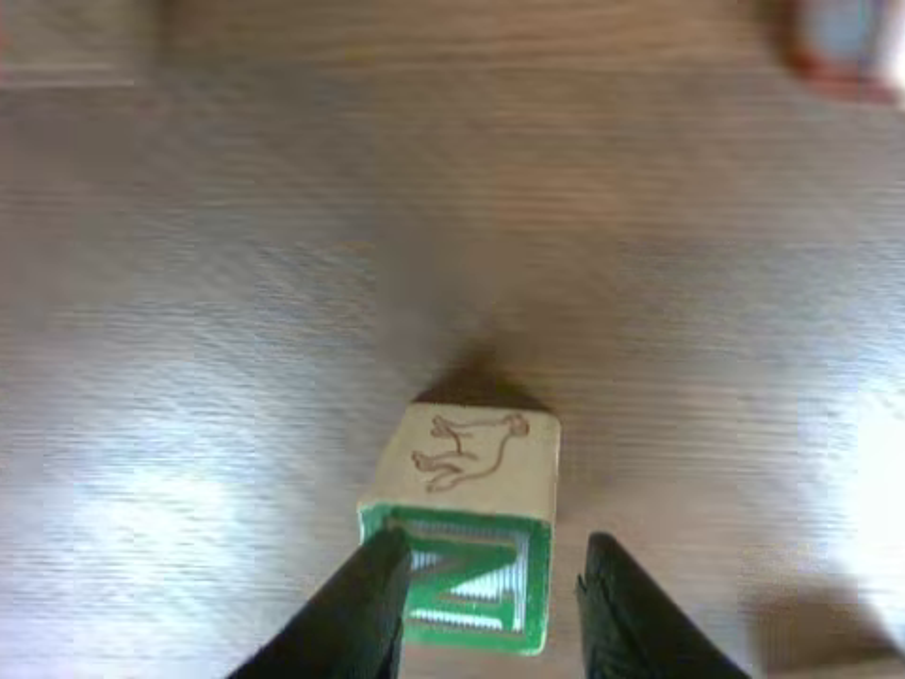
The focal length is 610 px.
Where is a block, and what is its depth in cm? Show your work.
Location: (468, 464)
Endpoints: (448, 643), (463, 406)
Size in pixels = sqrt((463 - 448)^2 + (643 - 406)^2) = 237 px
Real size ≈ 4.0 cm
Depth = focal length * real size / size in pixels = 610 * 4.0 / 237 = 10.3 cm
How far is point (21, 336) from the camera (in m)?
0.125
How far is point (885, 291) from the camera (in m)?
0.099
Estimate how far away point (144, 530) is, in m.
0.143
